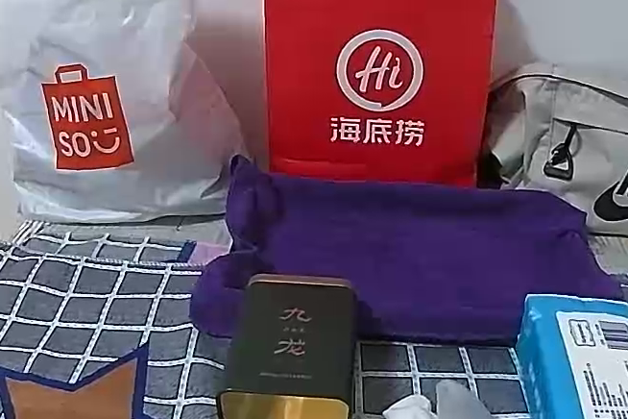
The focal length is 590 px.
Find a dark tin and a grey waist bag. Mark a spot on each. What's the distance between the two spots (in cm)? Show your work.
Dark tin: at (288, 365), depth ~ 35.1 cm
Grey waist bag: at (627, 159), depth ~ 56.7 cm
Offset in the image plane ~ 40.1 cm
Depth offset = 56.7 - 35.1 = 21.6 cm
Distance = sqrt(offset in the image plane**2 + depth offset**2) = sqrt(40.1**2 + 21.6**2) = 45.5 cm
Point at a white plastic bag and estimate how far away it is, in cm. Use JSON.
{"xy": [108, 72], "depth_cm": 47.6}
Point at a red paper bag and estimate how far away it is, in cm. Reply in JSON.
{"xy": [382, 62], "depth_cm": 55.0}
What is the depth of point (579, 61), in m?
0.65
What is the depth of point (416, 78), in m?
0.56
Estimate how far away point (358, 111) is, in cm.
58.2
